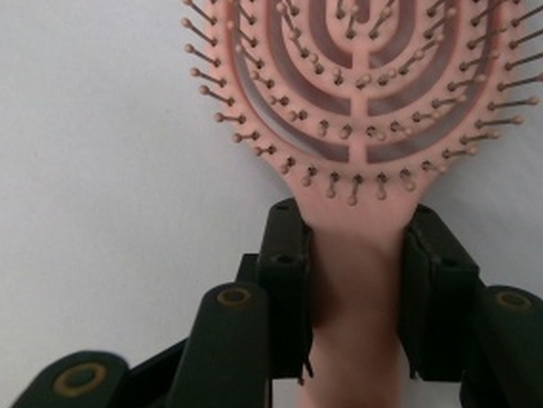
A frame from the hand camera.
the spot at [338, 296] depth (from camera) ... 0.08 metres
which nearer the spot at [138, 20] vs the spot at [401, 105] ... the spot at [401, 105]
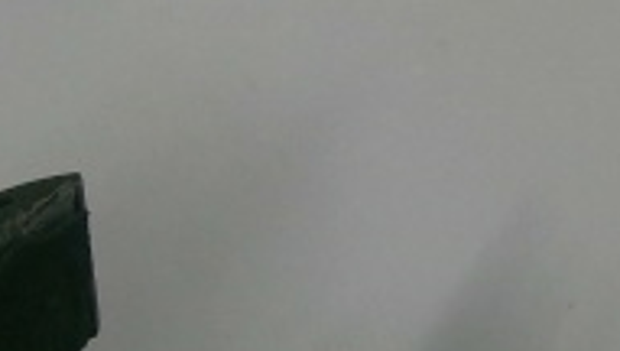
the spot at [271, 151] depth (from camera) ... 0.18 metres
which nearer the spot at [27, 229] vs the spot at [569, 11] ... the spot at [27, 229]
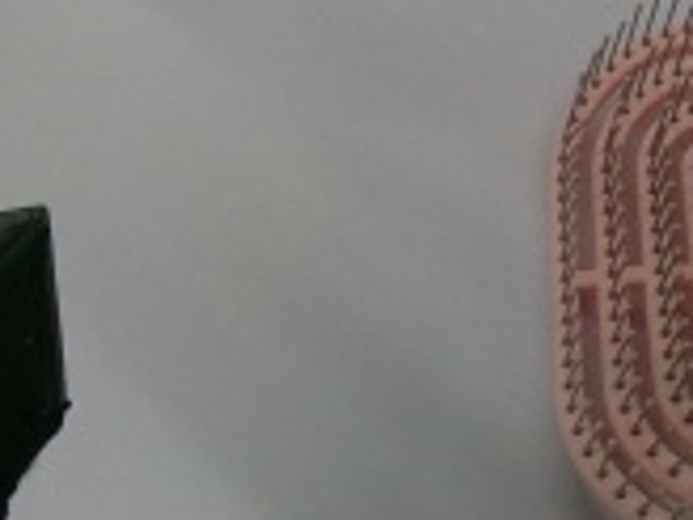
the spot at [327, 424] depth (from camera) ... 0.19 metres
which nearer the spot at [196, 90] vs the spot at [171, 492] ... the spot at [171, 492]
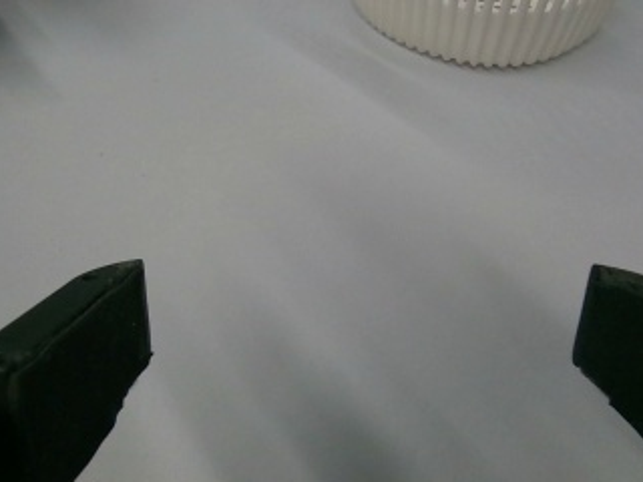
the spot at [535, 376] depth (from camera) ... 0.14 metres
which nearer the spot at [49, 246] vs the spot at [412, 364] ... the spot at [412, 364]
